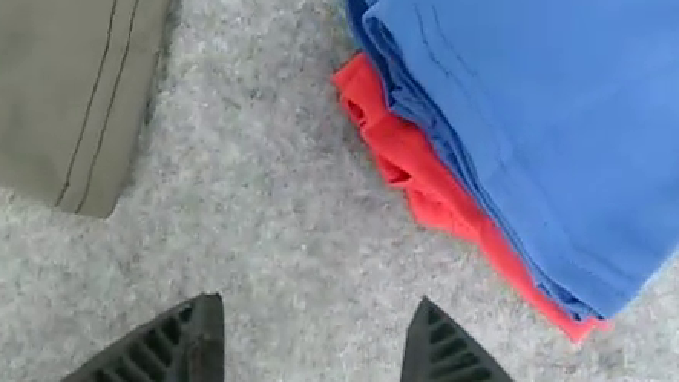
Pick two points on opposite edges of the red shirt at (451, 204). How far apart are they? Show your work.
Real span ≈ 13.9 cm
Opposite edges: (334, 74), (574, 341)
Span in the image = √((574 - 334)² + (341 - 74)²) = 359 px
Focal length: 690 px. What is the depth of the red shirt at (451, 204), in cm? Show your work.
Depth = focal length × real span / span in the image = 690 × 13.9 / 359 = 26.7 cm
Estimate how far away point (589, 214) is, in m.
0.25
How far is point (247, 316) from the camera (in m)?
0.26
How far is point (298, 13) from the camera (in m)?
0.26
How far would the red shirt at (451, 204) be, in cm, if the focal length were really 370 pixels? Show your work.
Depth = focal length × real span / span in the image = 370 × 13.9 / 359 = 14.3 cm
